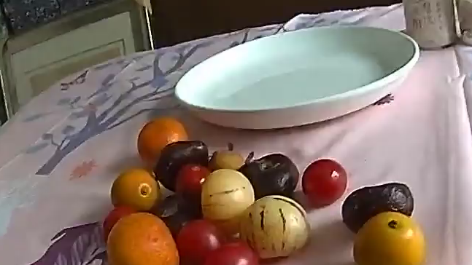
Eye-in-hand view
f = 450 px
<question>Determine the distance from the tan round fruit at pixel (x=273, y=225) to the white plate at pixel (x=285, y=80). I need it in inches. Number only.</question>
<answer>11.2</answer>
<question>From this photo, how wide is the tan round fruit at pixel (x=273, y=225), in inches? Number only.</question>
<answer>1.4</answer>
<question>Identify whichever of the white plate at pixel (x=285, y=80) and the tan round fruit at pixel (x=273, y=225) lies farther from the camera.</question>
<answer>white plate</answer>
